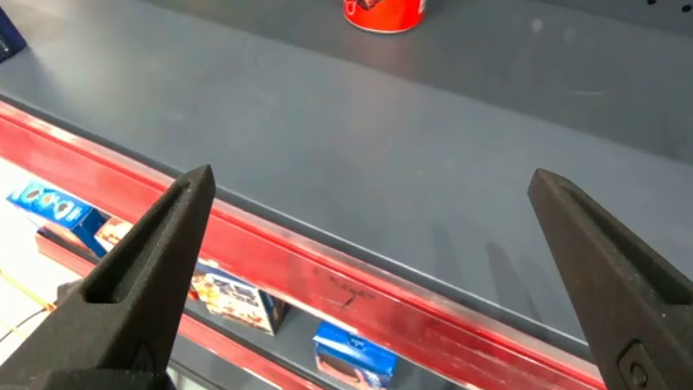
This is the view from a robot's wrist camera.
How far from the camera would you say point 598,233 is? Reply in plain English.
Approximately 9.4 cm.
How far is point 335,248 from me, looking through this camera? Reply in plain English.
It's roughly 19.3 cm from the lens.
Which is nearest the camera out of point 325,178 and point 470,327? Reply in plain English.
Point 470,327 is closer.
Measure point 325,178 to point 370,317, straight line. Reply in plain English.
I'd say 7.3 cm.
